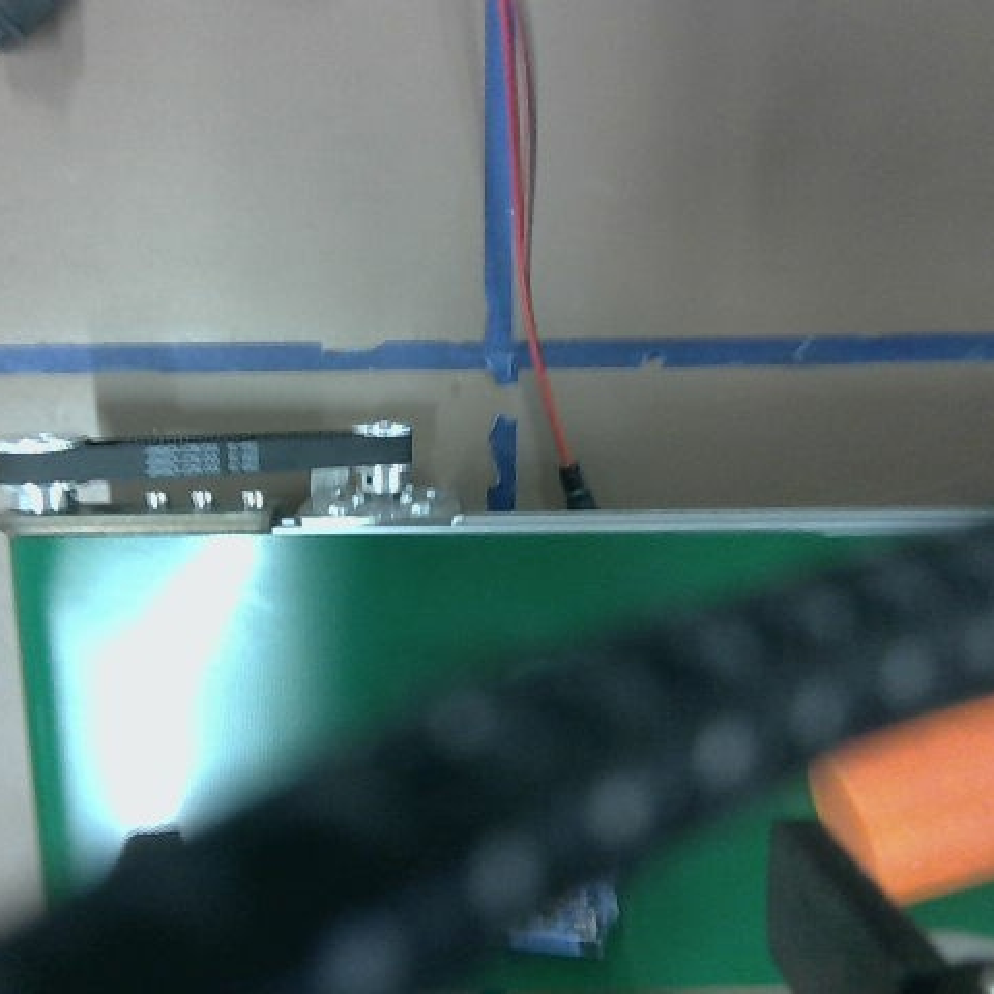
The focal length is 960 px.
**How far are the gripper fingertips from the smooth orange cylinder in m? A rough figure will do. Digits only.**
0.15

